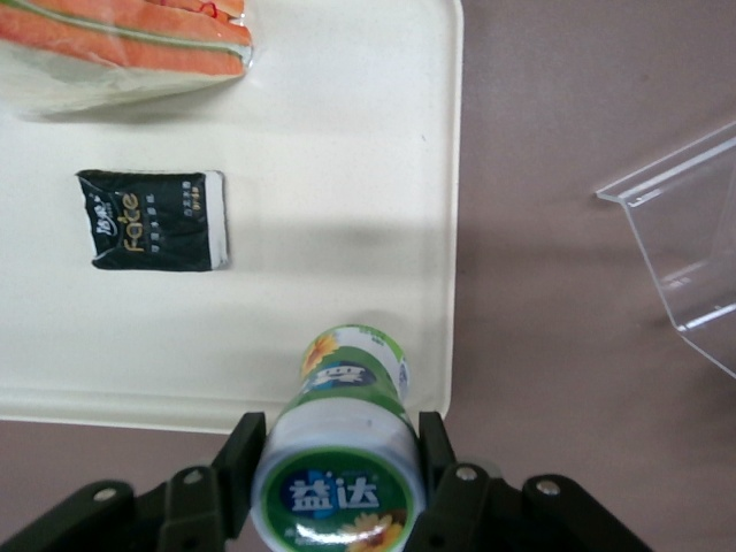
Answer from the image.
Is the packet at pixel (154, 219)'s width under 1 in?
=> No.
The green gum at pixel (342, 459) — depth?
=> 12.8 cm.
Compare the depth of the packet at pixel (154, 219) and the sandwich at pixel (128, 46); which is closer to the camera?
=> The sandwich.
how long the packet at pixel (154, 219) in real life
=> 7.2 cm.
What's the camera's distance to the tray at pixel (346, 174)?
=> 24.7 cm.
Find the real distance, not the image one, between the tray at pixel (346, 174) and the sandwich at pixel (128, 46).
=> 11.5 cm.
